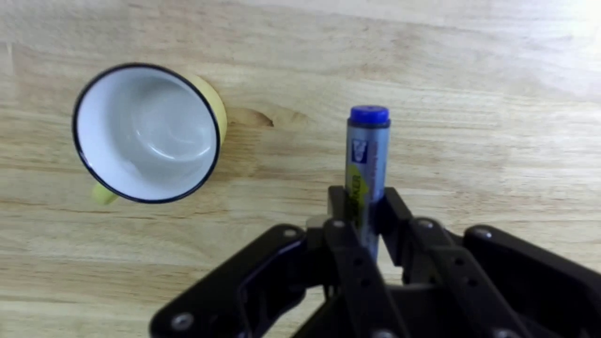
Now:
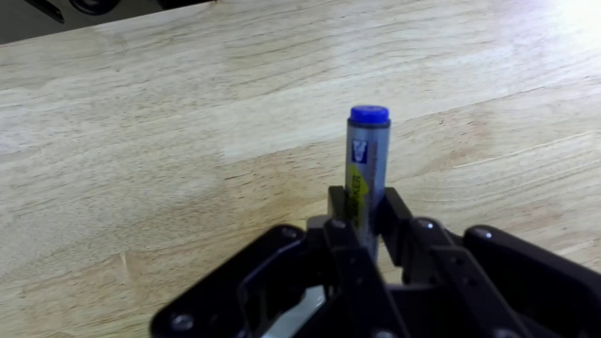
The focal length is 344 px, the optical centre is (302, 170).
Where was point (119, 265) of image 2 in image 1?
[5, 55]
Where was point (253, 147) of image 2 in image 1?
out of view
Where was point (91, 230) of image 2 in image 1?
out of view
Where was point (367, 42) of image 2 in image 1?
out of view
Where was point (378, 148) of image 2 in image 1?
moved
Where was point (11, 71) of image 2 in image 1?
out of view
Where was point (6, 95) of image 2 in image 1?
out of view
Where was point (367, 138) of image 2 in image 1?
moved
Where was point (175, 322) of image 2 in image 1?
on the gripper
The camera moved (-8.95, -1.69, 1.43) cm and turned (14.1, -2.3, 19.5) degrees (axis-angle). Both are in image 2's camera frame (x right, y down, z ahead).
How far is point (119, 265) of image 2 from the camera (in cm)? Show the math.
Match in image 1: (5, 55)
Lens distortion: small
With the camera's turn undone = (5, 55) rotated by (-14.1, 2.3, -19.5) degrees = (26, 241)
Parallax in x = 26 - 119 = -93 px
Pixels from centre = 26 - 302 = -276 px
Depth = (focal length * move right - pixels from centre * move ahead) / parallax = (344 * (-8.95) - (-276) * 1.43) / (-93) = (-3078.8 - (-394.68)) / (-93) = -2684.12 / (-93) = 28.9 cm
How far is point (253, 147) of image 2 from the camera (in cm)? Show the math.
Match in image 1: out of view, so can't triangulate
Estimated depth: about 30.0 cm
